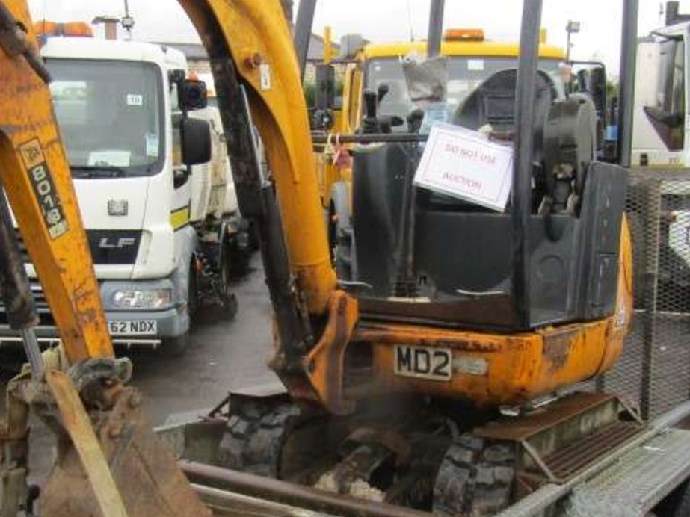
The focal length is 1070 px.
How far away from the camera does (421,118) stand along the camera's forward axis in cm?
474

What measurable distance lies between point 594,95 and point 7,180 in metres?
4.01

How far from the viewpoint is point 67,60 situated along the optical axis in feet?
29.6

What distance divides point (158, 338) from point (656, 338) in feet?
13.7

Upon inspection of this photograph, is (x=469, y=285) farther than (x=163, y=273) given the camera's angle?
No

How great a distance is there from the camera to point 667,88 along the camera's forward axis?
12745 millimetres

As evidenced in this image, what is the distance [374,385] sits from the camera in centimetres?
420

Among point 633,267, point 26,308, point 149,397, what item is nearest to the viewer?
point 26,308

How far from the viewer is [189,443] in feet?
14.8

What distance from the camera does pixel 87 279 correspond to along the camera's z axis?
10.3 ft

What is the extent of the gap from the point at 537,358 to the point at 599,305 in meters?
0.64

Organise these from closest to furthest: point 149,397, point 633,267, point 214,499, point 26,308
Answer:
1. point 26,308
2. point 214,499
3. point 633,267
4. point 149,397

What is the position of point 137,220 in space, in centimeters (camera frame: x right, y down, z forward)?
(-167, -30, 855)

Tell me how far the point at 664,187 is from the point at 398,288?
250 cm

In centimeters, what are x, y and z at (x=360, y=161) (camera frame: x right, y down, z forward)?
(6, -39, 434)

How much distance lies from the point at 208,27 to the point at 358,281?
135cm

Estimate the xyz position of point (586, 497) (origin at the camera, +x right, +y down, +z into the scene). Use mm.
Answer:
(874, 869, 3879)

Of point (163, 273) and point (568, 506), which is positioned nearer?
point (568, 506)

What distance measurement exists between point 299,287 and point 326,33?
714 centimetres

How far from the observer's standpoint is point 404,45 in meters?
12.2

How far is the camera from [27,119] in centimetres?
296

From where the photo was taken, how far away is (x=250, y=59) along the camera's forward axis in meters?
3.60

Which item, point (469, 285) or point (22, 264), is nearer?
point (22, 264)
